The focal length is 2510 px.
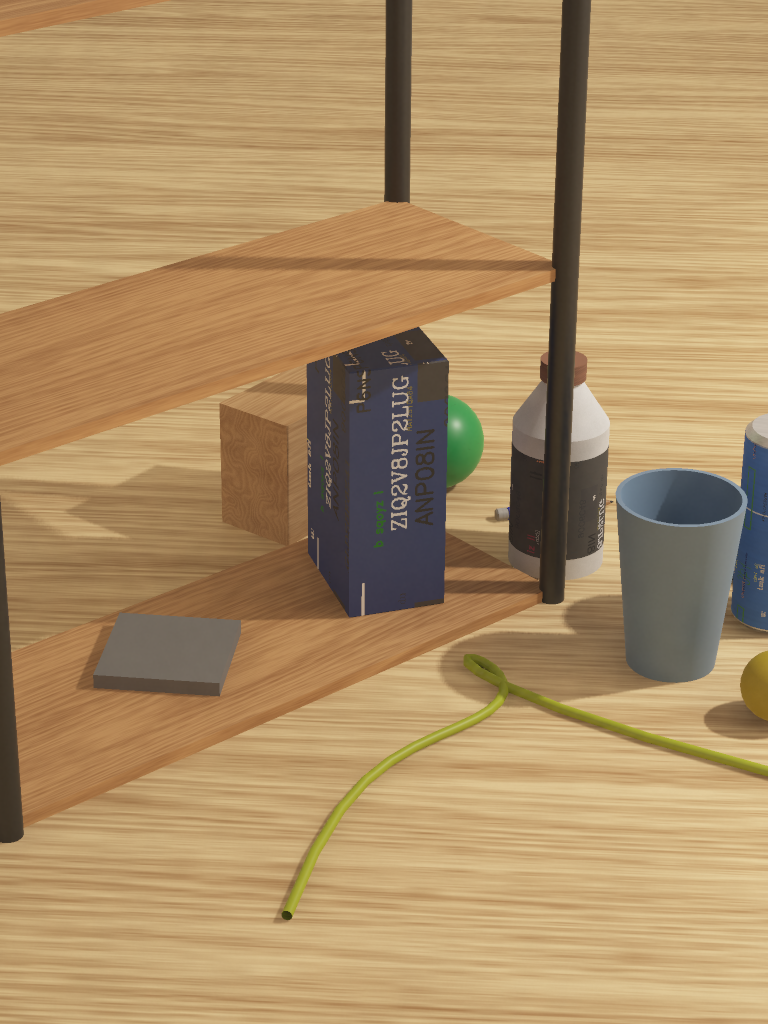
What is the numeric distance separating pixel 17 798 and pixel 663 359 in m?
0.786

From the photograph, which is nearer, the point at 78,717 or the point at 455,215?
the point at 78,717

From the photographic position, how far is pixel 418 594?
5.219ft

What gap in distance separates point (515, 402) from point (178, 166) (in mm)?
607

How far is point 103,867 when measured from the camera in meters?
1.353

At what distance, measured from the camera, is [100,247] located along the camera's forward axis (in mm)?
2178

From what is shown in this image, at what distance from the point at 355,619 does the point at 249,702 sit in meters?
0.118

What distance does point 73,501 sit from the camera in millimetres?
1742

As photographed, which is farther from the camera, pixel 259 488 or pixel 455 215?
pixel 455 215

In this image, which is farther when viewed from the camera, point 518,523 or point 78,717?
point 518,523

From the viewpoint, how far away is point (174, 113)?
250.9 cm

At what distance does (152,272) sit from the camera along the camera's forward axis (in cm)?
150.5

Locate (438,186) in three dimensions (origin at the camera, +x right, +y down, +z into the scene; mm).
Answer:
(50, -301, 2323)

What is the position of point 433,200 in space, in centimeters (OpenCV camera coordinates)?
(4.5, -28.4, 228.9)

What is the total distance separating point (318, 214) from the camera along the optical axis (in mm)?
2254

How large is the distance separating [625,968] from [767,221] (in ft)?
3.638

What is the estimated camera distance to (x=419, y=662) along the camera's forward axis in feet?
5.084
